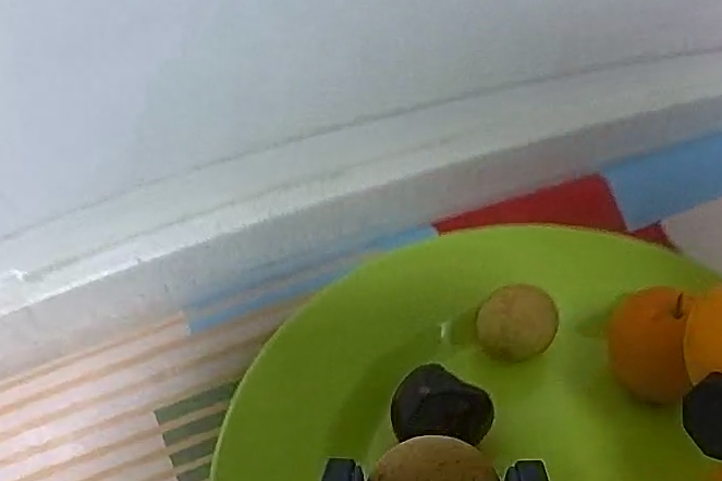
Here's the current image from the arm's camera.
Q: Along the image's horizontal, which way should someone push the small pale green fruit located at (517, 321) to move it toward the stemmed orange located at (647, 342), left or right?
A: right
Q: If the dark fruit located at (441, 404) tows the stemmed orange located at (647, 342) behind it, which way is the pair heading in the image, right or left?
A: left
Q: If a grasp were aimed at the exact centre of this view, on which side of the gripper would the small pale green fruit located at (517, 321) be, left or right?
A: right
